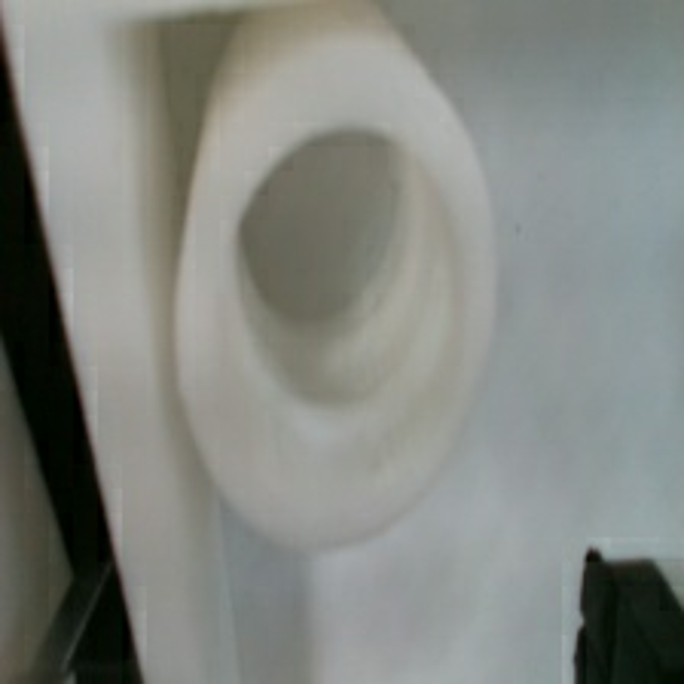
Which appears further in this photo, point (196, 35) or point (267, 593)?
point (267, 593)

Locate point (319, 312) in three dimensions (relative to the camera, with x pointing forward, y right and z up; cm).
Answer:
(8.1, -0.5, 0.2)

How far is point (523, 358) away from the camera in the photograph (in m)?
0.091

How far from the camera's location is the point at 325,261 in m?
0.078

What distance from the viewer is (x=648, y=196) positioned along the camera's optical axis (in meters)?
0.085

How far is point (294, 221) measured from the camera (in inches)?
2.96

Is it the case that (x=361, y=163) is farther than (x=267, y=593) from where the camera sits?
No

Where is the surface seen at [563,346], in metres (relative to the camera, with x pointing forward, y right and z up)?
(0.092, 0.041, -0.001)

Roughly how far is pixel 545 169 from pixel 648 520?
62mm

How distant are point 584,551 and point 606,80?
6.2 cm

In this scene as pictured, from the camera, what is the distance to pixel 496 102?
0.245 ft

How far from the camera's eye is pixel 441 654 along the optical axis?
0.112 metres

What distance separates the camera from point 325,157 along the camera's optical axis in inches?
2.85

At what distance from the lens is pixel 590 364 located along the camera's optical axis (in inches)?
3.70

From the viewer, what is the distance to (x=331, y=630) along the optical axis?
10.3cm

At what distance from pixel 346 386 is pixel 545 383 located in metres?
0.040

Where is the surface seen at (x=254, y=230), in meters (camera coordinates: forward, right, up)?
(0.075, -0.014, 0.009)

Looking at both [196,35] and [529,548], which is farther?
[529,548]

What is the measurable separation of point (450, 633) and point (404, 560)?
19mm

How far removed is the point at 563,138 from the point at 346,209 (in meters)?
0.036

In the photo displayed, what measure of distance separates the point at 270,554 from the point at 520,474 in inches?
2.03
